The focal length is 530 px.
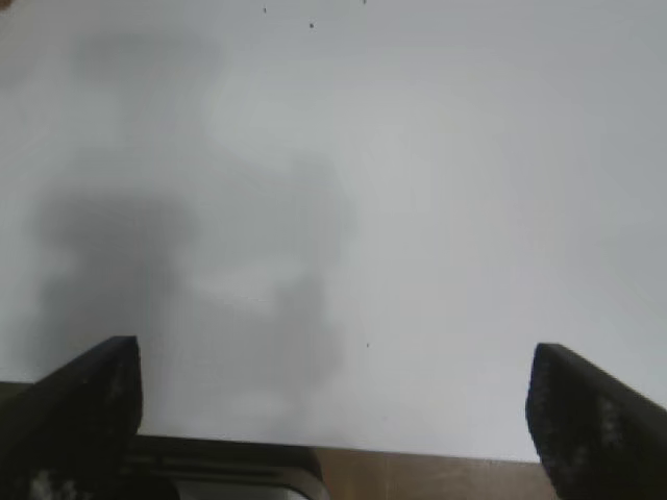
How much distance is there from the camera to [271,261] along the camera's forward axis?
32.8 centimetres

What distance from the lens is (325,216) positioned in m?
0.331

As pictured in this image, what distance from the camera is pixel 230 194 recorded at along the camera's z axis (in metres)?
0.335

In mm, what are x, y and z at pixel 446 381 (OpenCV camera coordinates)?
(67, 87, 326)

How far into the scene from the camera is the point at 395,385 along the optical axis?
0.326 m

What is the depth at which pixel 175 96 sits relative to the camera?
0.346 m

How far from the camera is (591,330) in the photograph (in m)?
0.330

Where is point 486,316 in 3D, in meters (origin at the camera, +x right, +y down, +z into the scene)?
(0.091, 0.048, 0.327)

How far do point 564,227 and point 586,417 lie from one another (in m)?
0.256

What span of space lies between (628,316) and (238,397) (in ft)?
0.799

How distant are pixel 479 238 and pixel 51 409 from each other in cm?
27.6

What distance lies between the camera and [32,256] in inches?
13.18

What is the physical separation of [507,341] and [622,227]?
0.334 feet

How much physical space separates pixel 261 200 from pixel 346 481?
0.586 feet

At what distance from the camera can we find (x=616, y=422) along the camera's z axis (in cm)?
9.0

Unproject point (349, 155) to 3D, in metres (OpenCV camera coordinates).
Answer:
(0.008, -0.052, 0.335)

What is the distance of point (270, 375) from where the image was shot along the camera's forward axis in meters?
0.326

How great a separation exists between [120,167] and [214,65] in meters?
0.089
